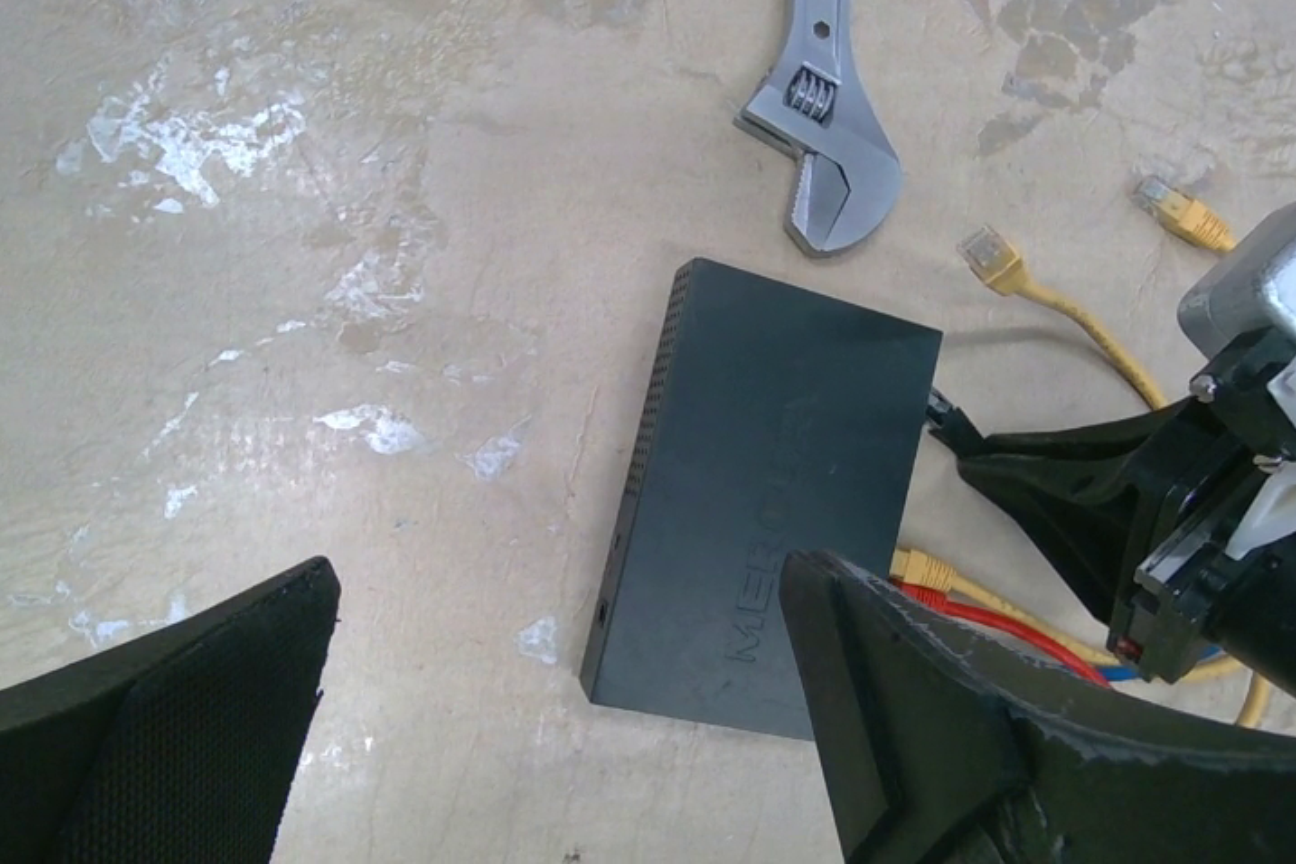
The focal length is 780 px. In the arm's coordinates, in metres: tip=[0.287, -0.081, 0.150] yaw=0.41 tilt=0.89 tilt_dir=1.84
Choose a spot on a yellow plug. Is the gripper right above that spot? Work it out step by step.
Yellow plug: pixel (1181, 214)
Where the gripper would land: (522, 516)
Gap right in the image ≈ 0.278 m
Gap up in the image ≈ 0.128 m
Image right, in the arm's axes = (cos(yaw), sin(yaw)) = (cos(0.41), sin(0.41)) = (0.917, 0.399)
Image up, in the arm's axes = (-sin(yaw), cos(yaw)) = (-0.399, 0.917)
Move = gap right * image right + gap up * image up = 0.278 * (0.917, 0.399) + 0.128 * (-0.399, 0.917) = (0.204, 0.228) m
Target = tip + move = (0.287, -0.081) + (0.204, 0.228) = (0.491, 0.147) m
Distance to move = sqrt(0.204^2 + 0.228^2) = 0.306 m
Lined up (within 0.02 m)? 0.306 >= 0.02, so no
